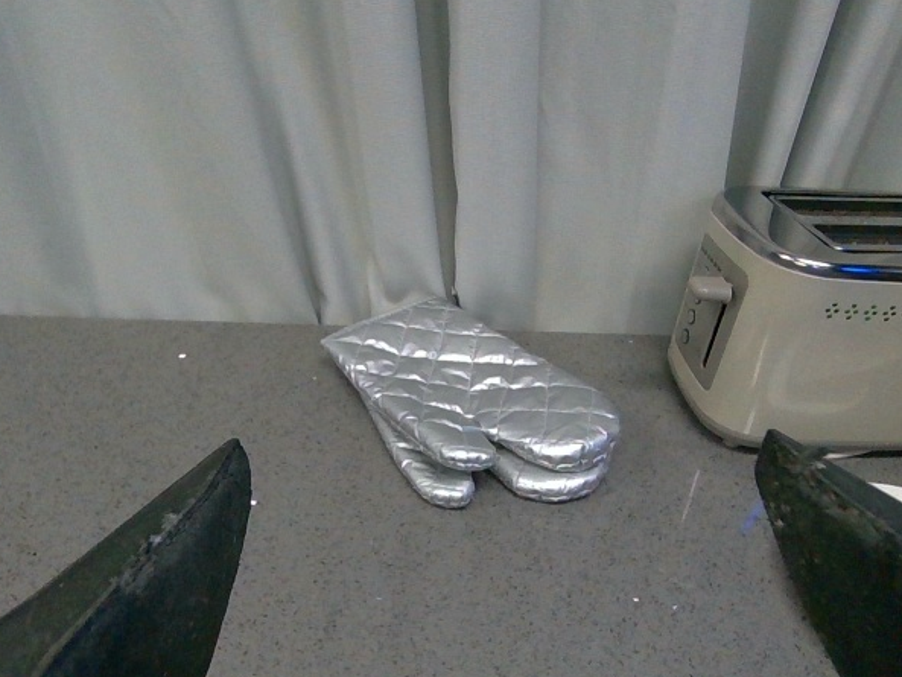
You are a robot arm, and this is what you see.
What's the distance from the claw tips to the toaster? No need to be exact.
0.44m.
